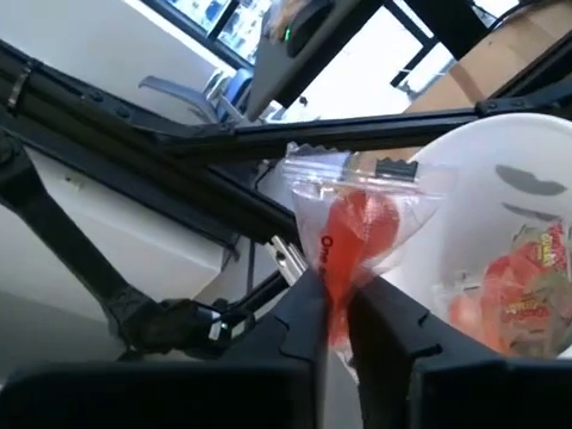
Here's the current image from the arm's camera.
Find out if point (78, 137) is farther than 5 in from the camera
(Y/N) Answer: Y
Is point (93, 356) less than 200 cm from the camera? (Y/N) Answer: N
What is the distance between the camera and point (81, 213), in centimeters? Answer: approximately 256.2 cm
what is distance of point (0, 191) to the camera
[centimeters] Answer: approximately 44.6 cm
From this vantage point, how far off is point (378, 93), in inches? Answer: approximately 85.2 in
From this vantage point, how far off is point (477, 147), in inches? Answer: approximately 8.7 in
